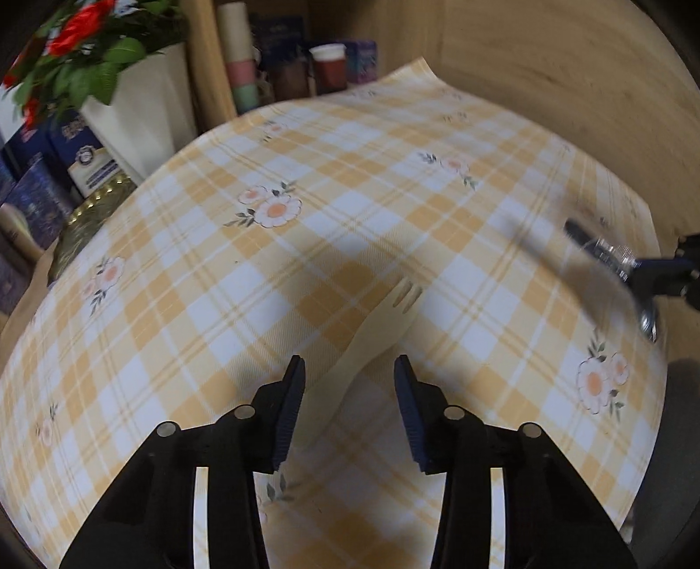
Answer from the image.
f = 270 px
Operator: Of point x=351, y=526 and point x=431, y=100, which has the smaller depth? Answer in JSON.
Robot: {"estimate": "point x=351, y=526"}
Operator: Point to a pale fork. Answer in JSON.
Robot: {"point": [375, 333]}
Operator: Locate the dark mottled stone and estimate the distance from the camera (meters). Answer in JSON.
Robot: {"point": null, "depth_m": null}
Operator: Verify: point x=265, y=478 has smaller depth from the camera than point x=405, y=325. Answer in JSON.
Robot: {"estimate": true}
